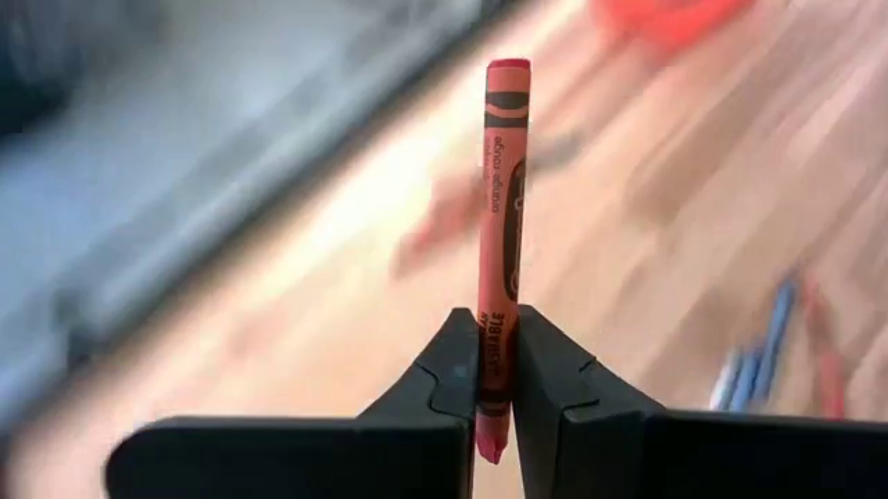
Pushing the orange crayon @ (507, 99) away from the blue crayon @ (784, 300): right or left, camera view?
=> left
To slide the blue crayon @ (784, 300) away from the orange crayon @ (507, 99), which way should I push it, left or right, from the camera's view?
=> right
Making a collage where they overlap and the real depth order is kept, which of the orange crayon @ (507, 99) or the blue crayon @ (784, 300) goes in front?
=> the orange crayon
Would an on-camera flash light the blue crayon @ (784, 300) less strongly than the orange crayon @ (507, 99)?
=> yes
